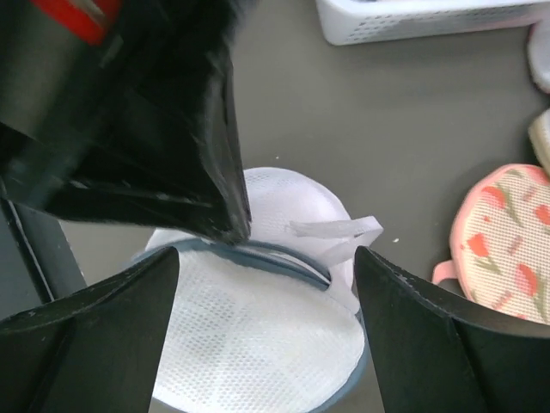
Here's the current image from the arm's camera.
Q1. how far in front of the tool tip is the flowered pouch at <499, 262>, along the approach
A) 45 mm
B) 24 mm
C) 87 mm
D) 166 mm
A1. C

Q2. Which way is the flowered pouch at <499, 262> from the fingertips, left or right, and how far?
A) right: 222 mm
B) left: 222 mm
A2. A

